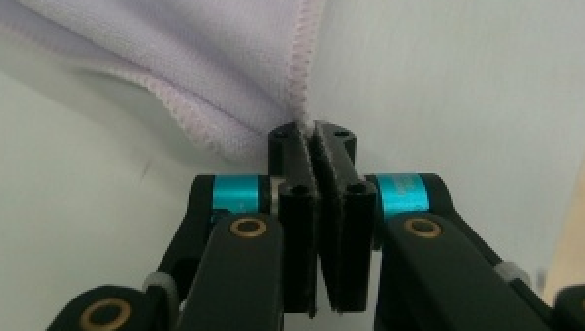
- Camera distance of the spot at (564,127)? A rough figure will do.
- 122 mm or so.
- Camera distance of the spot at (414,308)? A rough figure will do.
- 65 mm or so.
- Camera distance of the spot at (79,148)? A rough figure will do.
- 117 mm or so.
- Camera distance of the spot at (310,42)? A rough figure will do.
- 118 mm or so.
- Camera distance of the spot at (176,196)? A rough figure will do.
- 112 mm or so.
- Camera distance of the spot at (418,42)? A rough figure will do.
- 129 mm or so.
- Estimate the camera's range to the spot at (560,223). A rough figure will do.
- Close to 115 mm.
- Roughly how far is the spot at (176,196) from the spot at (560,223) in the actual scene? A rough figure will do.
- It's about 100 mm.
